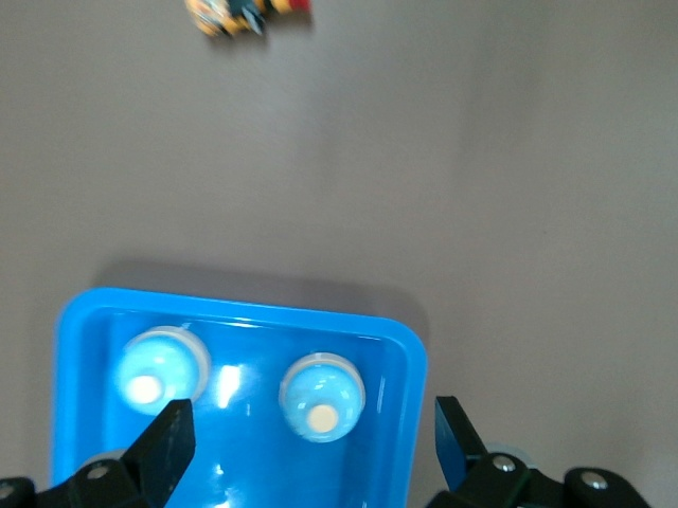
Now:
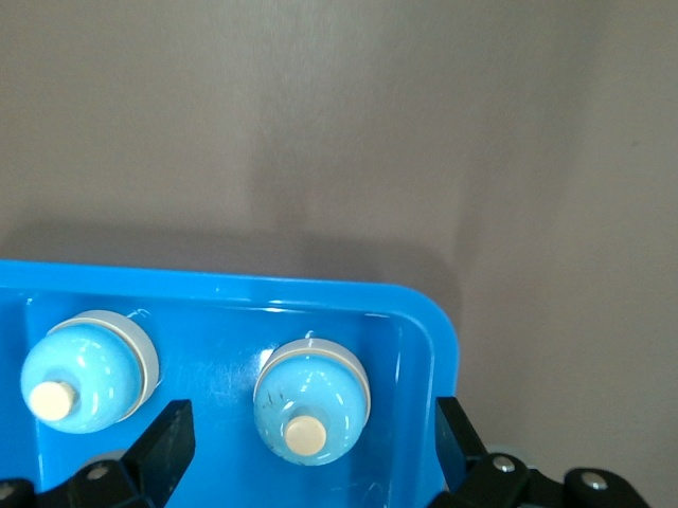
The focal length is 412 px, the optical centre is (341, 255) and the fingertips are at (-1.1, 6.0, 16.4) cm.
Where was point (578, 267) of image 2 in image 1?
[510, 313]
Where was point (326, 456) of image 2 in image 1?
[332, 436]
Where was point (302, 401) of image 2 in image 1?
[319, 395]
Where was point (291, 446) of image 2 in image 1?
[310, 426]
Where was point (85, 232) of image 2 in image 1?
[163, 268]
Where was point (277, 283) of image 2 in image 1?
[300, 312]
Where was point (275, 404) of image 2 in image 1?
[300, 397]
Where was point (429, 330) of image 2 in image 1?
[408, 350]
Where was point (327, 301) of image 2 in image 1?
[337, 327]
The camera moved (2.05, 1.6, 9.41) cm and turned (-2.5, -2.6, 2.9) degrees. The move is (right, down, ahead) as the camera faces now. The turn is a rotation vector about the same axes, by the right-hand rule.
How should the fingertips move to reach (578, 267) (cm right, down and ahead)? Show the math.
Same point in image 1: (510, 313)
Lens distortion: small
Without the rotation = (510, 313) rotated by (2.5, 2.6, -2.9) degrees = (534, 287)
Shift in x = 534 - 578 = -44 px
Pixels from centre = 534 - 341 = 193 px
Depth = (focal length * move right - pixels from centre * move ahead) / shift = (412 * 2.05 - 193 * 9.41) / (-44) = (844.6 - 1816.13) / (-44) = -971.53 / (-44) = 22.1 cm
Right of the camera = (x - centre x) * depth / focal length = (578 - 341) * 22.1 / 412 = 12.7 cm
Down from the camera = (y - centre y) * depth / focal length = (267 - 255) * 22.1 / 412 = 0.6 cm
Offset = (right, down, depth) - fingertips = (12.7, 0.6, 22.1) - (-1.1, 6.0, 16.4) = (13.8, -5.4, 5.7) cm
Would the fingertips close on that exact spot? no
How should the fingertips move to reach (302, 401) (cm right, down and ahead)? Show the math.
Same point in image 1: (319, 395)
Lens distortion: small
Without the rotation = (319, 395) rotated by (2.5, 2.6, -2.9) degrees = (344, 376)
Shift in x = 344 - 302 = 42 px
Pixels from centre = 344 - 341 = 3 px
Depth = (focal length * move right - pixels from centre * move ahead) / shift = (412 * 2.05 - 3 * 9.41) / 42 = (844.6 - 28.23) / 42 = 816.37 / 42 = 19.4 cm
Right of the camera = (x - centre x) * depth / focal length = (302 - 341) * 19.4 / 412 = -1.8 cm
Down from the camera = (y - centre y) * depth / focal length = (401 - 255) * 19.4 / 412 = 6.9 cm
Offset = (right, down, depth) - fingertips = (-1.8, 6.9, 19.4) - (-1.1, 6.0, 16.4) = (-0.7, 0.9, 3.0) cm
Would the fingertips close on that exact spot? no
